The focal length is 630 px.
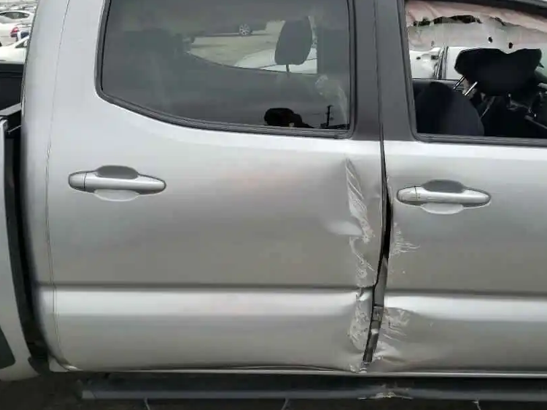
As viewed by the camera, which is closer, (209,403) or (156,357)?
(156,357)

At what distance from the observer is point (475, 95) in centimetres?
337

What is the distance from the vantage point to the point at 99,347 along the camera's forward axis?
216 centimetres

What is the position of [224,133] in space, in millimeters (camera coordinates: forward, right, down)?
(2059, -160, -236)

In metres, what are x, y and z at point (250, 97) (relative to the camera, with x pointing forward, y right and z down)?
(2.14, -0.08, -0.37)

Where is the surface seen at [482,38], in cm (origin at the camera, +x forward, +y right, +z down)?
(233, 79, -63)

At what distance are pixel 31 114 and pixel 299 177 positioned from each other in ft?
2.91

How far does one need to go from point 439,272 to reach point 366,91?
2.14ft

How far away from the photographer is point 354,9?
6.86 ft

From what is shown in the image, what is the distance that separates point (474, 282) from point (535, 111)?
1.53 m

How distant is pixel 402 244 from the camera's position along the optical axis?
2058 mm

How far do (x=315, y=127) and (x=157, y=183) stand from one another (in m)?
0.55

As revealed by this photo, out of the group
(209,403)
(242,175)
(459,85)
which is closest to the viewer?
(242,175)

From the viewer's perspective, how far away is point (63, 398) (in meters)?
3.00

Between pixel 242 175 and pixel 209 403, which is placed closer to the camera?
pixel 242 175

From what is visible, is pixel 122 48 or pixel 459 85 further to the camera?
pixel 459 85

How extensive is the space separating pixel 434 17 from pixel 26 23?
89.2ft

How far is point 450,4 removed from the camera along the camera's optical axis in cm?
217

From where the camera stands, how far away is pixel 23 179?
6.71 ft

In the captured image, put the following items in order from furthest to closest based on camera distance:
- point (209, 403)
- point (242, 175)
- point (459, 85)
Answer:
point (459, 85)
point (209, 403)
point (242, 175)

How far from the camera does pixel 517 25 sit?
7.31 feet

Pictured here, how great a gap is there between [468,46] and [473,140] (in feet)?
1.48

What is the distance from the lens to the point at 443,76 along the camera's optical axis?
201 inches
